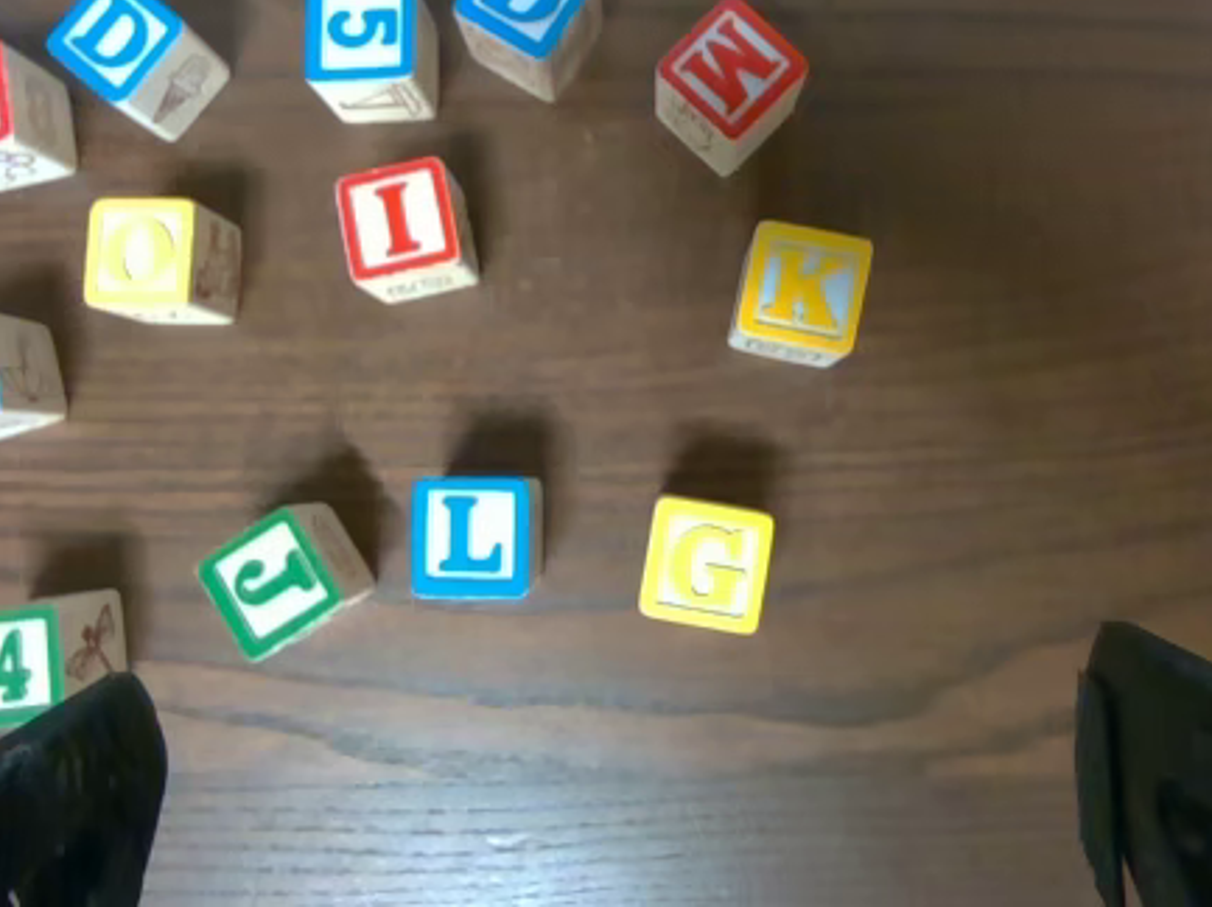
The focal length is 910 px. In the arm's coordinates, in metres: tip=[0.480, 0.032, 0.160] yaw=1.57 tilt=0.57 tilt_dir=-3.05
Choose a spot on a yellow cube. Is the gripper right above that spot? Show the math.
Yellow cube: at (709, 538)
Going straight down, the gripper lands at: (629, 602)
Offset right in the image ≈ 0.021 m
Offset up in the image ≈ 0.019 m
Image right, in the arm's axes = (cos(yaw), sin(yaw)) = (cos(1.57), sin(1.57)) = (0.001, 1.000)
Image up, in the arm's axes = (-sin(yaw), cos(yaw)) = (-1.000, 0.001)
Move = offset right · image right + offset up · image up = 0.021 · (0.001, 1.000) + 0.019 · (-1.000, 0.001) = (-0.019, 0.021) m
Goal = tip + move = (0.480, 0.032) + (-0.019, 0.021) = (0.461, 0.053) m
Distance to move = √((-0.019)² + 0.021²) = 0.028 m
Lined up (within 0.02 m)? 0.028 ≥ 0.02, so no
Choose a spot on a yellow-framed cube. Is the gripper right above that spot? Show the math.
Yellow-framed cube: at (163, 247)
Going straight down, the gripper lands at: (629, 602)
Offset right in the image ≈ -0.125 m
Offset up in the image ≈ 0.096 m
Image right, in the arm's axes = (cos(yaw), sin(yaw)) = (cos(1.57), sin(1.57)) = (0.001, 1.000)
Image up, in the arm's axes = (-sin(yaw), cos(yaw)) = (-1.000, 0.001)
Move = offset right · image right + offset up · image up = -0.125 · (0.001, 1.000) + 0.096 · (-1.000, 0.001) = (-0.096, -0.125) m
Goal = tip + move = (0.480, 0.032) + (-0.096, -0.125) = (0.384, -0.093) m
Distance to move = √((-0.096)² + (-0.125)²) = 0.158 m
Lined up (within 0.02 m)? 0.158 ≥ 0.02, so no
